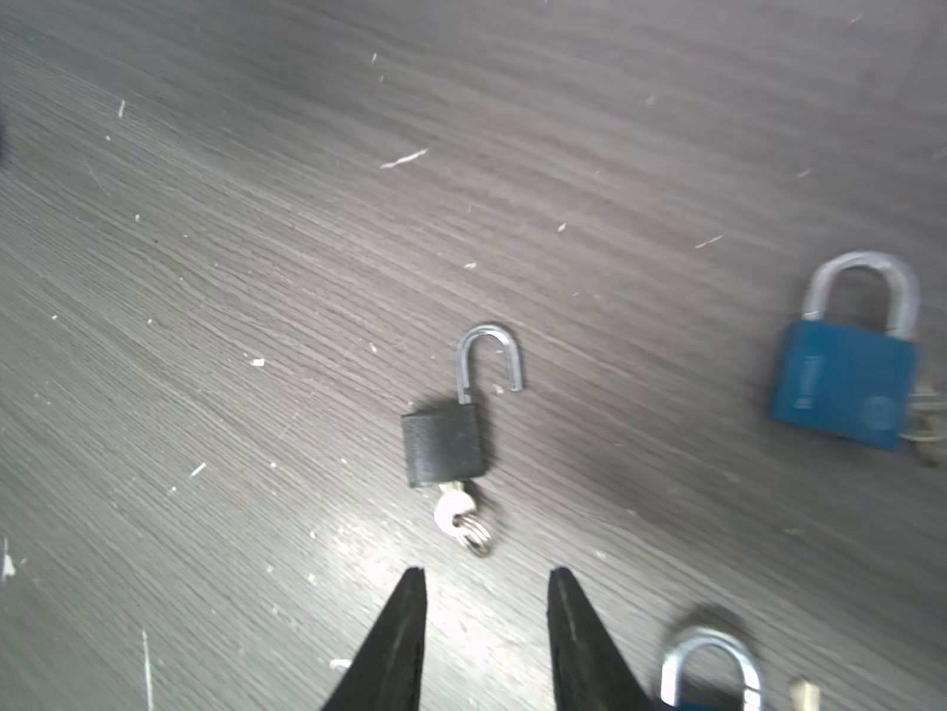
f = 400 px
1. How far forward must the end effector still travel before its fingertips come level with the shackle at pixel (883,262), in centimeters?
8 centimeters ahead.
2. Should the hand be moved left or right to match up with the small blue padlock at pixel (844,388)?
Right, I think.
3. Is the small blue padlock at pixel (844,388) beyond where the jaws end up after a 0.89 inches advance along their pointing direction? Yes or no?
Yes
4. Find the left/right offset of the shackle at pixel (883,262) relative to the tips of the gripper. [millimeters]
Roughly 141 millimeters right.
